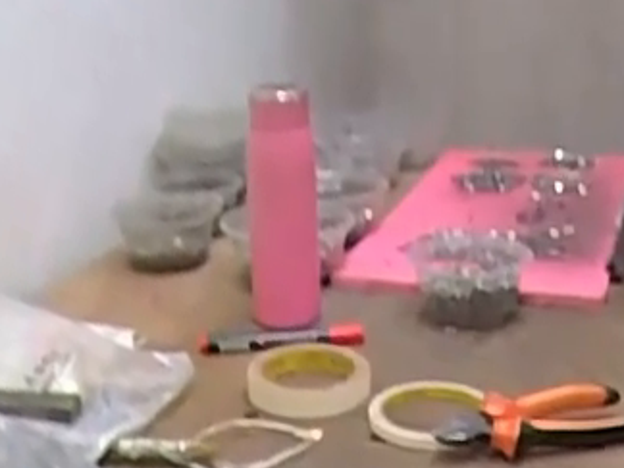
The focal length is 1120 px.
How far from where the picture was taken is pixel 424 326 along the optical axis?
3.356 ft

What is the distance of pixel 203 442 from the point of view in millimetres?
790

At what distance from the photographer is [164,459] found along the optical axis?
0.78 meters

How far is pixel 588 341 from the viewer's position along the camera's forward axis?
39.60 inches

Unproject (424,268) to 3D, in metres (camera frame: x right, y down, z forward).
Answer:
(0.114, 0.035, 1.135)

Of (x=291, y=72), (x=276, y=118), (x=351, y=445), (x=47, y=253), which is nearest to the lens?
(x=351, y=445)

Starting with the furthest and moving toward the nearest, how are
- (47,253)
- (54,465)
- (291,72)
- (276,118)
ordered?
(291,72) → (47,253) → (276,118) → (54,465)

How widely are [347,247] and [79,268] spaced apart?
28.9cm

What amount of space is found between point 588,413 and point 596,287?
0.30 meters

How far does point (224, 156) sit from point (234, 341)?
0.38 metres

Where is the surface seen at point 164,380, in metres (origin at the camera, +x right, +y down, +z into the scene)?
(-0.115, 0.114, 0.873)

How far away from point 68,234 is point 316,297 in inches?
11.49

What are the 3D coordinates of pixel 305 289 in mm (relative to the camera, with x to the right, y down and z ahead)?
(-7, 54, 1081)

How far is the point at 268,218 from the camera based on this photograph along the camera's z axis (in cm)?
104.3

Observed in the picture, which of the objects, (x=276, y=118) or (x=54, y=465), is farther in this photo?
(x=276, y=118)

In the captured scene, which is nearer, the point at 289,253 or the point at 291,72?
the point at 289,253

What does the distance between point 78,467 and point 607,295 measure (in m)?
0.58

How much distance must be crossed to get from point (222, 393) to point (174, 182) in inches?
19.54

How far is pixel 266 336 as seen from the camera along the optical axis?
0.97 m

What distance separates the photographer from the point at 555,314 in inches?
41.14

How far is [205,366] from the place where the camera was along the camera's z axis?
3.004 ft

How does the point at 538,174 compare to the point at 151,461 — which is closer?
the point at 151,461

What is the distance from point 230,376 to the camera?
90.5cm
